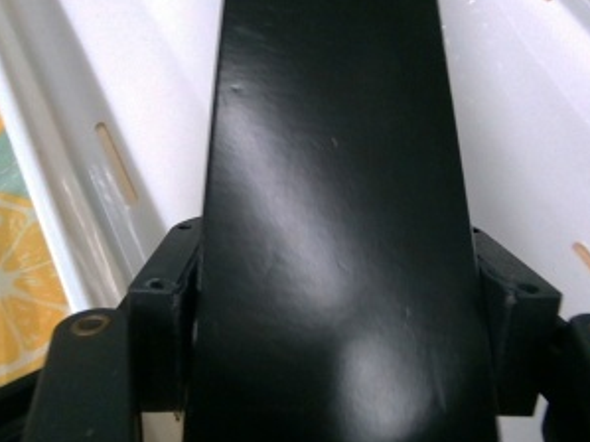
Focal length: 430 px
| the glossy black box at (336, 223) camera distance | 79 mm |
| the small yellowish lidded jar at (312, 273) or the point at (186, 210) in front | not in this picture |
